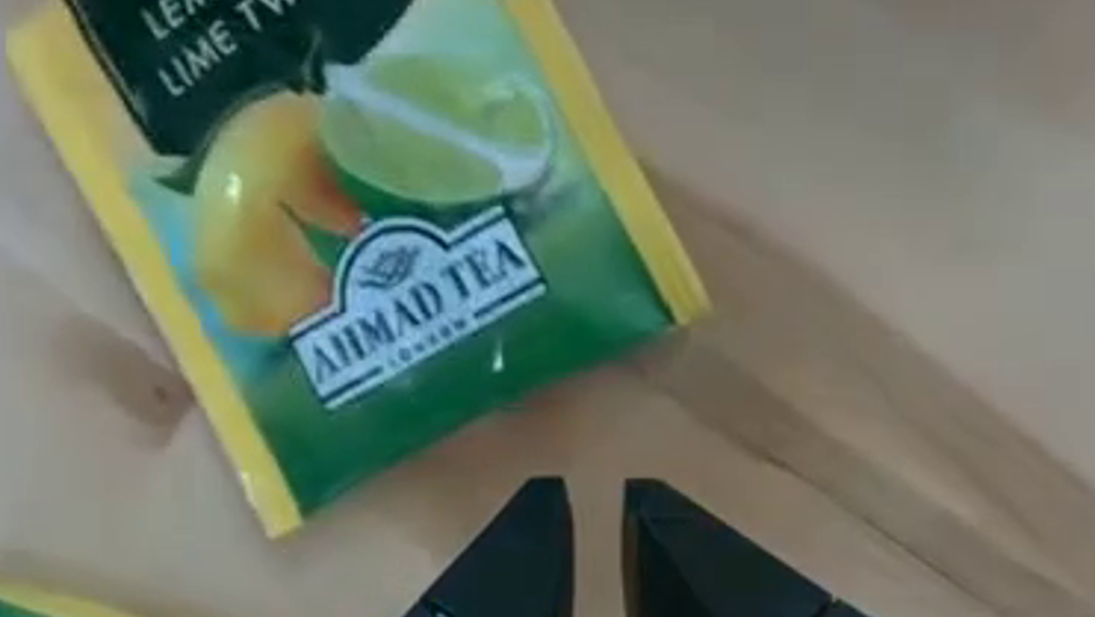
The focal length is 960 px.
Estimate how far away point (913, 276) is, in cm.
11.6
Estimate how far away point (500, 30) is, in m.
0.118
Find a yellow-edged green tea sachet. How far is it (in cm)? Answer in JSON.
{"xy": [299, 66], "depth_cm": 12.1}
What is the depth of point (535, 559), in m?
0.083
